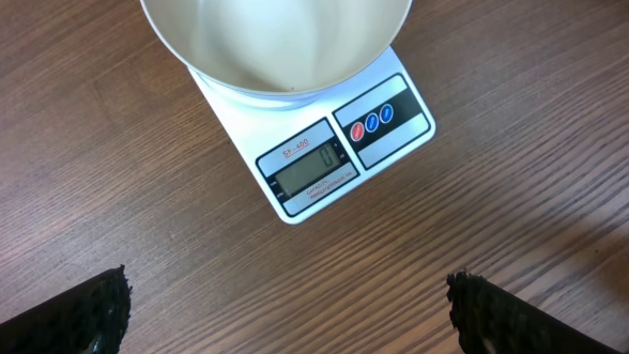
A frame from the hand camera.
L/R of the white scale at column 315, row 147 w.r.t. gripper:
right
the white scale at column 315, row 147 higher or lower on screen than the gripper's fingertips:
higher
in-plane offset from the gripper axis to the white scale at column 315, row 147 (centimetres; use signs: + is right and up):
[1.4, -3.6]
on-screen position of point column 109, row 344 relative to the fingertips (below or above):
below
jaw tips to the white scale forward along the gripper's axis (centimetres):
18.8
